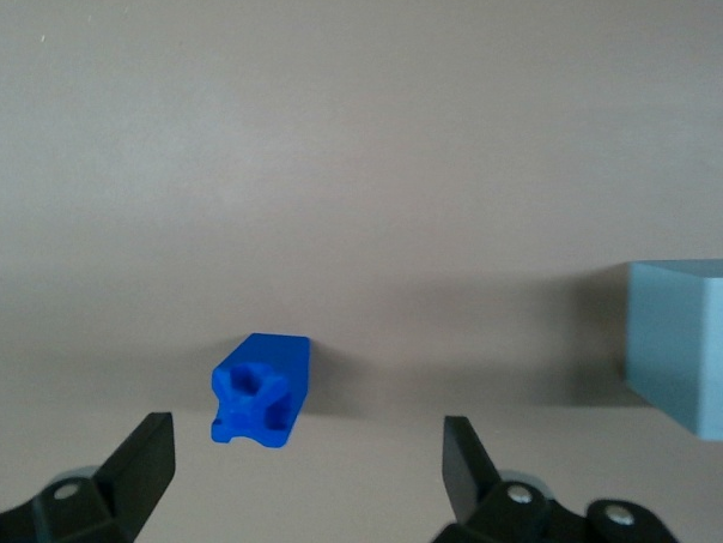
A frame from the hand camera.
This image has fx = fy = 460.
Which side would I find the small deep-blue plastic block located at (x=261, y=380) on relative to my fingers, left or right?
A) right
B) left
B
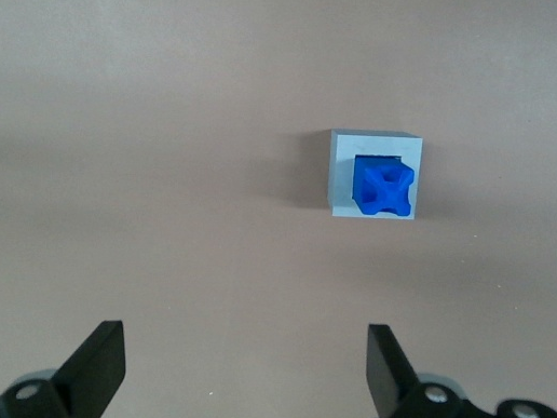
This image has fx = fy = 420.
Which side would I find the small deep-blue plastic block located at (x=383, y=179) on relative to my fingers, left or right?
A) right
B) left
A
